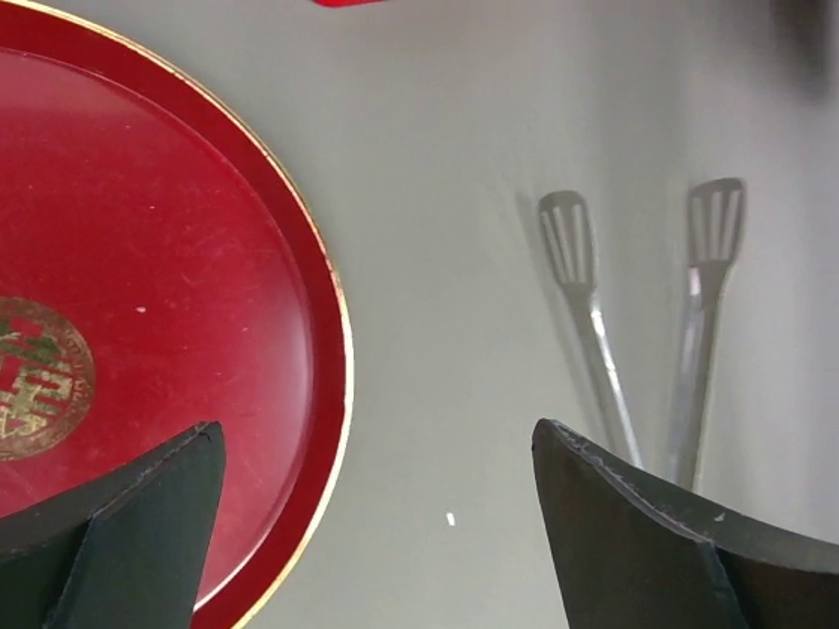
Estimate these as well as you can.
in the picture, is the round red plate @ (111, 277) down or up relative to the gold emblem?
1: down
2: up
=> 2: up
In the camera view, which horizontal direction from the gripper is the gold emblem in?
1: left
2: right
=> 1: left
Quick one: is the round red plate @ (111, 277) right or left of the gripper in the frame?
1: right
2: left
=> 2: left
